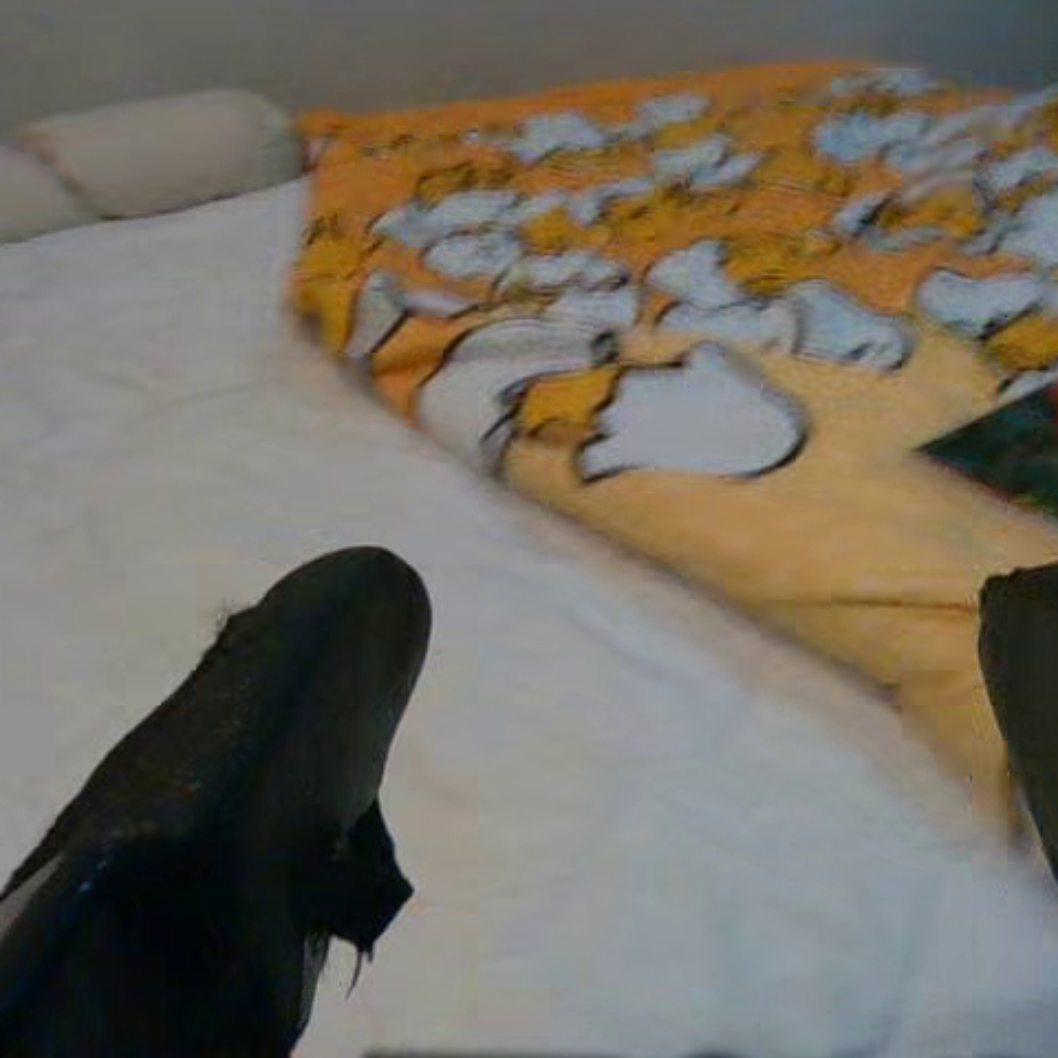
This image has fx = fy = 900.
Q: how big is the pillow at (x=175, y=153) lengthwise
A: close to 247 mm
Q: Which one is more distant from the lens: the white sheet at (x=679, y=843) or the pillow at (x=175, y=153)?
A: It's the pillow.
